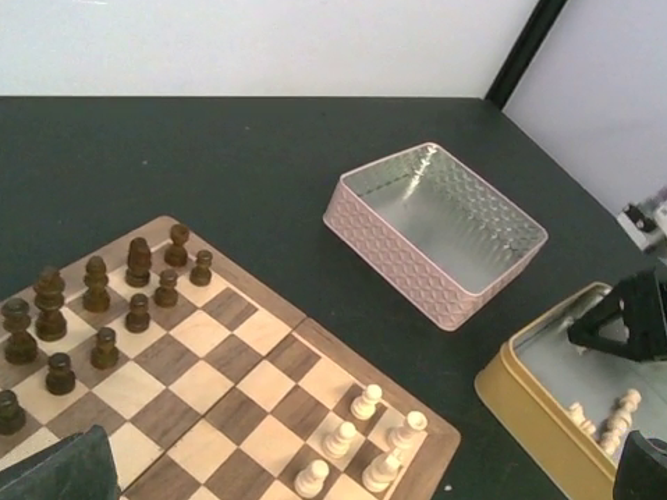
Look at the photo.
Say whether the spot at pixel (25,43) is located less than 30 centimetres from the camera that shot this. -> No
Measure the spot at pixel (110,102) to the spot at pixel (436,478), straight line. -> 47.3 centimetres
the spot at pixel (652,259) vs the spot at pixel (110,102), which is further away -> The spot at pixel (652,259)
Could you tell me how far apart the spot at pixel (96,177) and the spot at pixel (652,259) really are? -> 66.8 centimetres
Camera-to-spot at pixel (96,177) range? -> 48.5 centimetres
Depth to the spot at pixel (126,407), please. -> 32.2 centimetres
